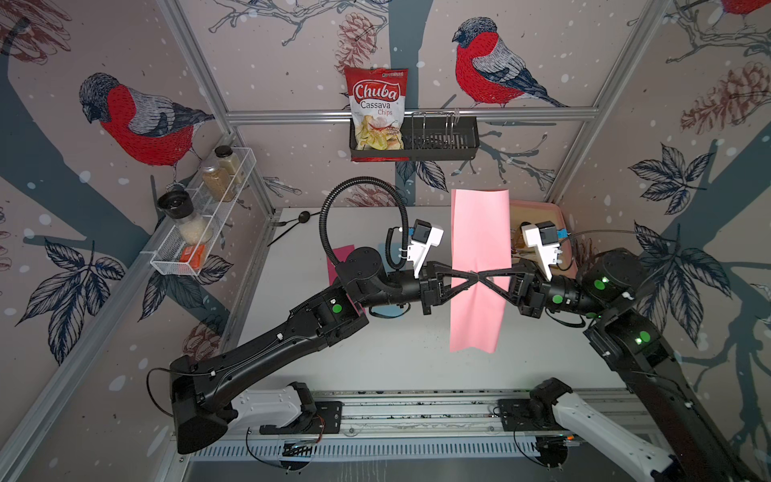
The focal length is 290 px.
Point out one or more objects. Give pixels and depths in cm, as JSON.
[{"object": "Chuba cassava chips bag", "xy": [376, 97], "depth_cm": 83.2}]
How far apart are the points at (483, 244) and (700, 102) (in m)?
0.63
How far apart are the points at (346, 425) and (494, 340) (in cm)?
47.5
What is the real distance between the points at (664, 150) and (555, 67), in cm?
37.3
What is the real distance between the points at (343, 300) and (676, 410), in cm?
49.4
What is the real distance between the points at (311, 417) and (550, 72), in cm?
113.2
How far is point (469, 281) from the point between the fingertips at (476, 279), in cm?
1.3
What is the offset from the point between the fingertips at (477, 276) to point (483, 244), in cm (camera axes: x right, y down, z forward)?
0.2, -5.7, -2.8
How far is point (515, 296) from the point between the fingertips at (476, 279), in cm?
6.8
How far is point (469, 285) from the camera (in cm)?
51.0
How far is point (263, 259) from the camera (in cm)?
108.6
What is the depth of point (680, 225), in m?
0.70
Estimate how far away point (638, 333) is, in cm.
42.6
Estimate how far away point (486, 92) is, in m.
0.93
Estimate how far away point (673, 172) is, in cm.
71.2
